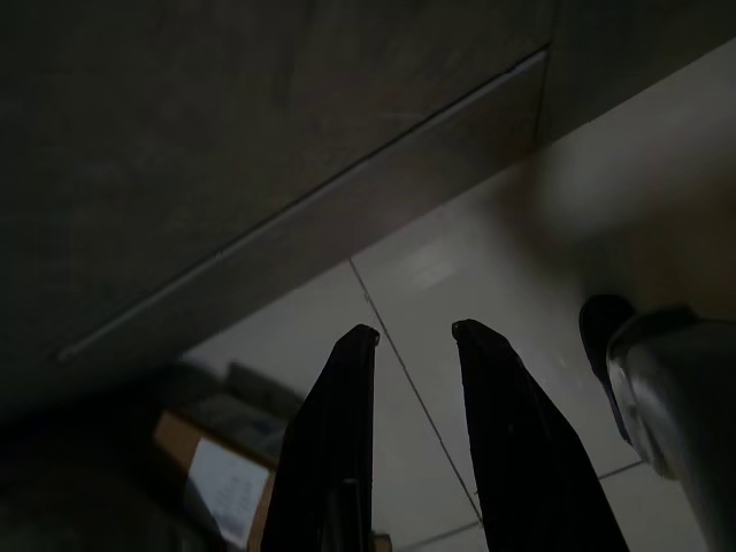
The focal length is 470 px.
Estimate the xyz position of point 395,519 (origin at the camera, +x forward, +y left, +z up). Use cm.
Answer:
(70.3, -3.8, -36.9)

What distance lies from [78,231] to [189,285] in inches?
6.95

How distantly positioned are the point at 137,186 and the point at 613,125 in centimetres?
60.2

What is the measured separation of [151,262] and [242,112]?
0.167 m

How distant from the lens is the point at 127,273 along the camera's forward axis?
1.117 ft

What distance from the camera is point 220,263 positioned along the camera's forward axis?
16.47 inches

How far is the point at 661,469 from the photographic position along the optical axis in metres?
0.288

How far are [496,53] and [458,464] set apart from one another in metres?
0.570

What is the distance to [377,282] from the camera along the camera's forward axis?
0.711 m

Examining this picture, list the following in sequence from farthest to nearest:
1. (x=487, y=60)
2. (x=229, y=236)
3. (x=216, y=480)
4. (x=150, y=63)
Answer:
(x=216, y=480) → (x=229, y=236) → (x=487, y=60) → (x=150, y=63)

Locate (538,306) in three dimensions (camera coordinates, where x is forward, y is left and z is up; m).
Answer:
(0.646, -0.234, -0.043)

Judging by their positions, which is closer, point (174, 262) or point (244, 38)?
point (244, 38)

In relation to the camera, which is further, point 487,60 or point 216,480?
point 216,480

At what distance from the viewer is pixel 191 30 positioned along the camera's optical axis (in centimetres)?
17.1

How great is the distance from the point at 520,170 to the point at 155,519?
2.094ft

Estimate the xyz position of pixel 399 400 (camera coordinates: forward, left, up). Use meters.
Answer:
(0.705, -0.045, -0.189)

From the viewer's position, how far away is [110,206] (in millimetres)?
250

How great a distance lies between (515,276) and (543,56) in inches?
14.68

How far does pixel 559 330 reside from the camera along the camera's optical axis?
638 millimetres

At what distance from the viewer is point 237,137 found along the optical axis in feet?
0.800

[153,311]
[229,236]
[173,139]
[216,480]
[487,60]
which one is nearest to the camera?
[173,139]

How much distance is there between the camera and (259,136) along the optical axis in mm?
253
